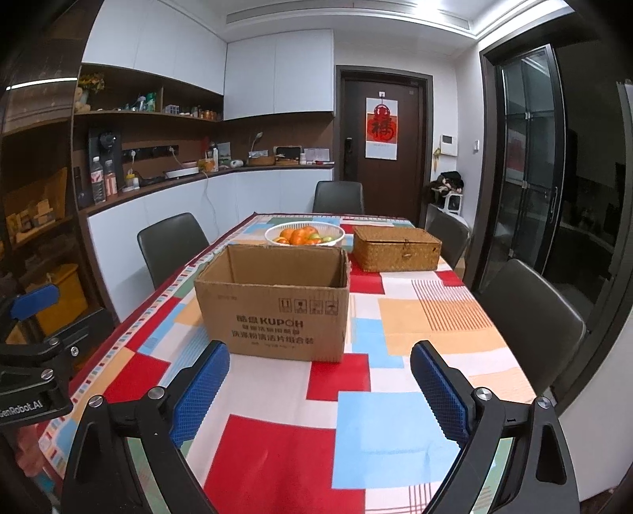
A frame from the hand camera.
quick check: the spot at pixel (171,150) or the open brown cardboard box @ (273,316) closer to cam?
the open brown cardboard box @ (273,316)

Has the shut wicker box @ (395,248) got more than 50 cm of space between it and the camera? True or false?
true

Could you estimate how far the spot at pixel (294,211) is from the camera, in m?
2.160 m

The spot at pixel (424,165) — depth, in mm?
2157 mm

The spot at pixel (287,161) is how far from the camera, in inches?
80.4 in

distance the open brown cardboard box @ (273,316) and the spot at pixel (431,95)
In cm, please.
259.2 cm

